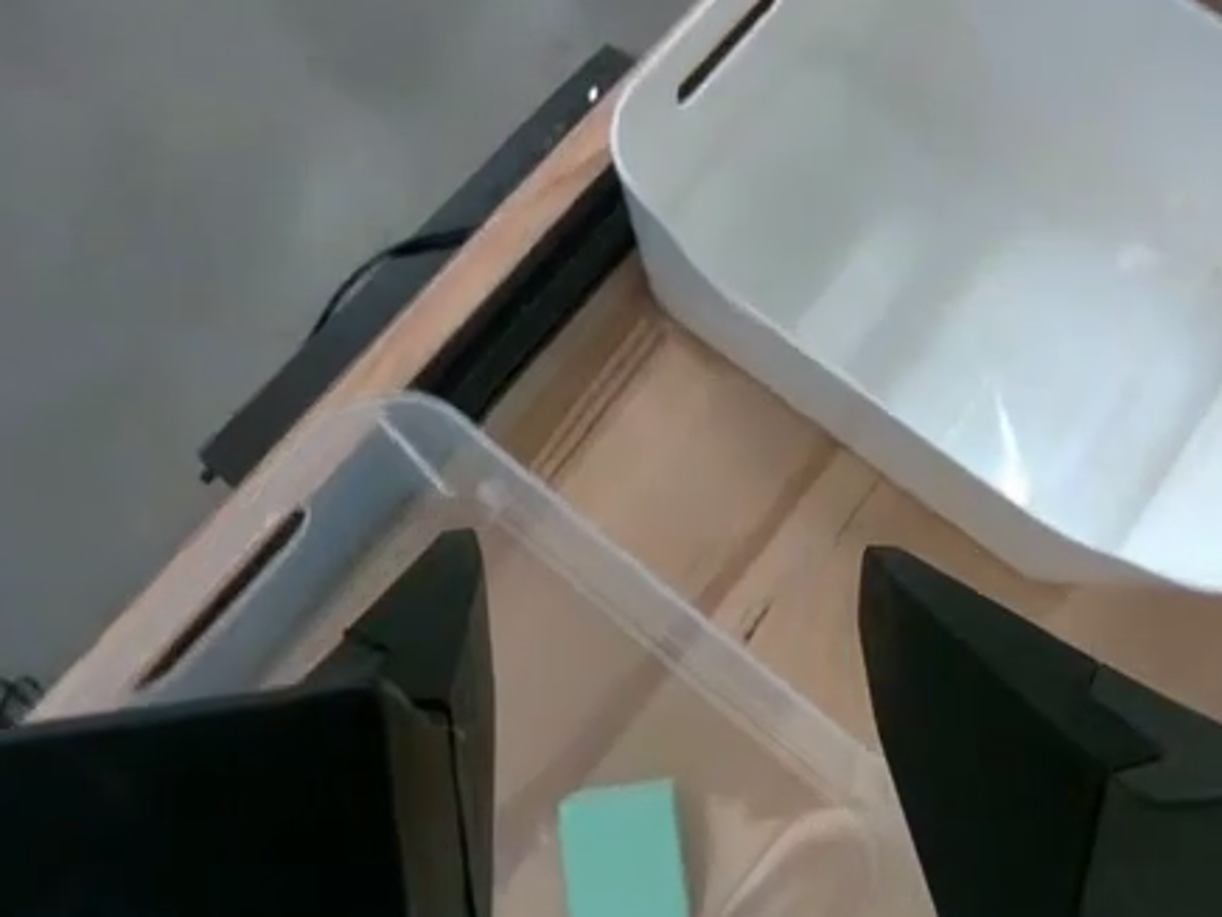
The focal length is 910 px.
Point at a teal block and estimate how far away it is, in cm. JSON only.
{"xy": [618, 820], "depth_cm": 23.2}
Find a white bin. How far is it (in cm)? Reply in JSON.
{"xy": [1030, 220], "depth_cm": 31.3}
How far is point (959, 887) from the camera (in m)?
0.078
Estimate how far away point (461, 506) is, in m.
0.284
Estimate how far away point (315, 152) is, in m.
1.225
